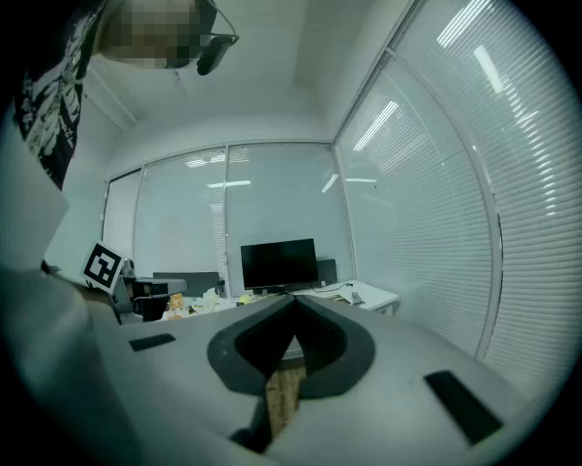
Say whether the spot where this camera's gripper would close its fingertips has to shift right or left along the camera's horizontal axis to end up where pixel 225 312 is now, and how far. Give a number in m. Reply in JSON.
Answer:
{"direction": "left", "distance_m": 0.035}

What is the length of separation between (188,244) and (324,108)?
8.356 feet

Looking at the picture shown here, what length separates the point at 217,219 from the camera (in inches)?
50.99

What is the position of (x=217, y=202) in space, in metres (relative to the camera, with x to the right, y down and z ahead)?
(-0.785, -0.288, 1.326)

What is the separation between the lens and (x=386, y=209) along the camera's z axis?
0.890m

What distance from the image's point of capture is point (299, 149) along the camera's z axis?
1535 millimetres

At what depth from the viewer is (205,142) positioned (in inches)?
56.06

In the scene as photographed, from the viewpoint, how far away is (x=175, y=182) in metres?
1.317

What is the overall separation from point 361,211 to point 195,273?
5.571ft

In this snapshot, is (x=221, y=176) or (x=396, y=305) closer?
(x=396, y=305)

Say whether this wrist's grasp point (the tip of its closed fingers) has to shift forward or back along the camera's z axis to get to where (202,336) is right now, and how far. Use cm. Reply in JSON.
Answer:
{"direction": "back", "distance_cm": 6.0}

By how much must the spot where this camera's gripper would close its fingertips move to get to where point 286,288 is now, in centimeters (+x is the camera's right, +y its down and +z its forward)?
(-4.4, 50.2, 111.9)

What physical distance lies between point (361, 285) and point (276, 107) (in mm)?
2513

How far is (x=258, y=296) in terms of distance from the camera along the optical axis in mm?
1133

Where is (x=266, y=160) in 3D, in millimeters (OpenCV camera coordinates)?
(-292, -796, 1464)

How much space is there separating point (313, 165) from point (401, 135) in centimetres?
99.9

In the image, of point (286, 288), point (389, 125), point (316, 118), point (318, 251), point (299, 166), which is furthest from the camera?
point (316, 118)

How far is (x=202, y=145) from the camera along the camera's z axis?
55.65 inches

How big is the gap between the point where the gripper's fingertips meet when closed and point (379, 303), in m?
0.914

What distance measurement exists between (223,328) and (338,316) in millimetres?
63

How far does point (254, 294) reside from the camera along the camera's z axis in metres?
1.180

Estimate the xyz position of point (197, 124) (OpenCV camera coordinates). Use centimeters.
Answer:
(-137.6, -153.9, 146.1)

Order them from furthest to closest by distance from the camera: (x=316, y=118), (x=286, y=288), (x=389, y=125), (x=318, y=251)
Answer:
(x=316, y=118), (x=318, y=251), (x=286, y=288), (x=389, y=125)

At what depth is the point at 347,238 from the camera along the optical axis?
4.599 ft

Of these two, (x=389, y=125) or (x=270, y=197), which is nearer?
(x=389, y=125)

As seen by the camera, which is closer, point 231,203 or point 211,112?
point 231,203

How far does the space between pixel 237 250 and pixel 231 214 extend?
1.234ft
